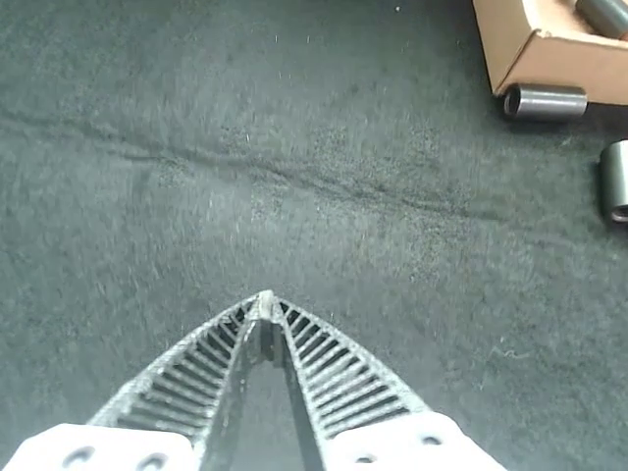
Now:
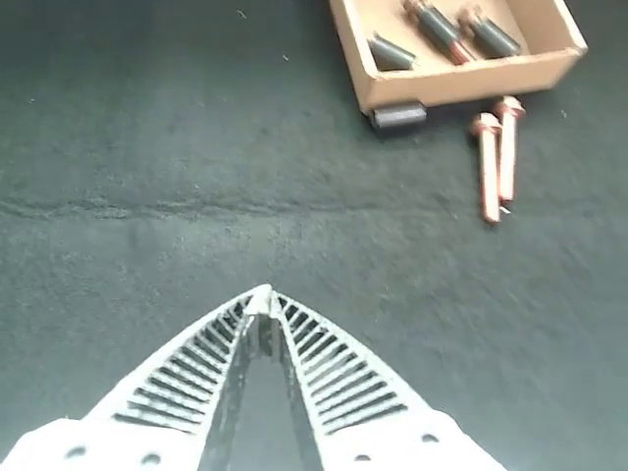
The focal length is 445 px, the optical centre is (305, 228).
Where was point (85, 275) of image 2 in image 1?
[58, 223]
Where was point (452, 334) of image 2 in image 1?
[600, 435]
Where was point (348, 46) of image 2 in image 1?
[488, 3]
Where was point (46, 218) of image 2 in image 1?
[27, 134]
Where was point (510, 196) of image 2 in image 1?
out of view
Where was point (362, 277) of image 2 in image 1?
[468, 316]
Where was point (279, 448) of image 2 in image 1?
out of view
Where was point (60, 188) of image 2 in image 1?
[58, 100]
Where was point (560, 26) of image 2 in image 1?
out of view
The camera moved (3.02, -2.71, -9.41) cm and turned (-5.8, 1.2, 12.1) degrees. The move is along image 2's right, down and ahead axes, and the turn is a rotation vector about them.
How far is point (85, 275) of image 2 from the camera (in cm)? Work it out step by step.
Same point in image 1: (58, 223)
Lens distortion: small
With the camera's turn undone = (58, 223) rotated by (5.8, -1.2, -12.1) degrees = (45, 231)
Parallax in y = 231 - 275 = -44 px
Pixels from centre = 231 - 228 = 3 px
Depth = (focal length * move down - pixels from centre * move ahead) / parallax = (445 * (-2.71) - 3 * (-9.41)) / (-44) = (-1205.95 - (-28.23)) / (-44) = -1177.72 / (-44) = 26.8 cm
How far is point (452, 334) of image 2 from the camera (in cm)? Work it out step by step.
Same point in image 1: (600, 435)
Lens distortion: small
With the camera's turn undone = (600, 435) rotated by (5.8, -1.2, -12.1) degrees = (608, 319)
Parallax in x = 608 - 452 = 156 px
Pixels from centre = 608 - 305 = 303 px
Depth = (focal length * move right - pixels from centre * move ahead) / parallax = (445 * 3.02 - 303 * (-9.41)) / 156 = (1343.9 - (-2851.23)) / 156 = 4195.13 / 156 = 26.9 cm
